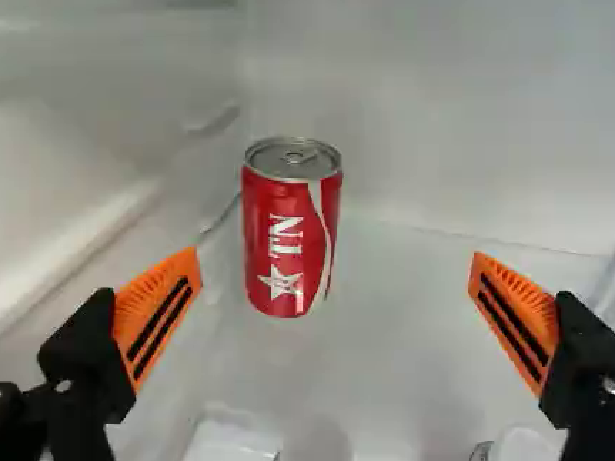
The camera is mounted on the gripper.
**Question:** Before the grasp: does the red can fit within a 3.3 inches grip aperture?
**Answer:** Yes

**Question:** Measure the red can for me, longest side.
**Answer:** Maybe 4.3 inches.

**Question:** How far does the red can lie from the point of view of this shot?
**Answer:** Somewhere near 6.9 inches.

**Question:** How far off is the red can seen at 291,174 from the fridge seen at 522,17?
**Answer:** 8.5 inches

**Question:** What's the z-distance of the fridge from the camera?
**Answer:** Estimated at 9.9 inches.

